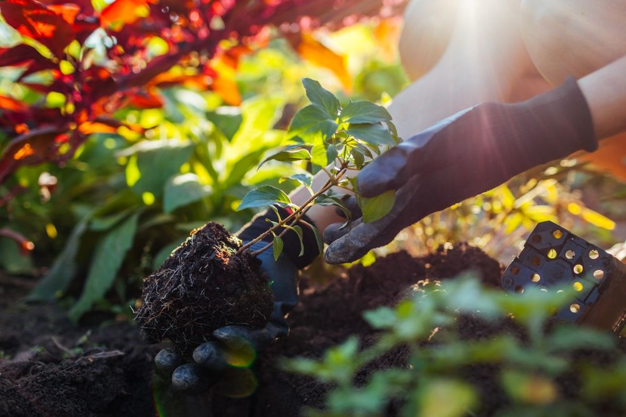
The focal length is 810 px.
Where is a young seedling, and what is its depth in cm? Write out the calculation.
Pixel: (230, 262)
Opposite edges: (154, 341), (376, 105)
Apparent size = √((376 - 154)² + (341 - 105)²) = 324 px
Physical size ≈ 24.4 cm
Distance from the camera = focal length · physical size / apparent size = 810 · 24.4 / 324 = 61.0 cm
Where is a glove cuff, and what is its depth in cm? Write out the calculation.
Pixel: (561, 121)
Opposite edges: (551, 90), (570, 154)
Apparent size = √((570 - 551)² + (154 - 90)²) = 67 px
Physical size ≈ 5.1 cm
Distance from the camera = focal length · physical size / apparent size = 810 · 5.1 / 67 = 61.7 cm
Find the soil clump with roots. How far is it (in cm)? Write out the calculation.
Pixel: (203, 291)
Opposite edges: (141, 328), (258, 261)
Apparent size = √((258 - 141)² + (328 - 261)²) = 135 px
Physical size ≈ 10.3 cm
Distance from the camera = focal length · physical size / apparent size = 810 · 10.3 / 135 = 61.8 cm
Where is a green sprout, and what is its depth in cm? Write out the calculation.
Pixel: (330, 155)
Opposite edges: (257, 253), (370, 102)
Apparent size = √((370 - 257)² + (253 - 102)²) = 189 px
Physical size ≈ 13.5 cm
Distance from the camera = focal length · physical size / apparent size = 810 · 13.5 / 189 = 57.9 cm
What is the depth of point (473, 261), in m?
0.716
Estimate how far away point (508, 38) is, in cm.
77.9
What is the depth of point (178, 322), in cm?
61.1
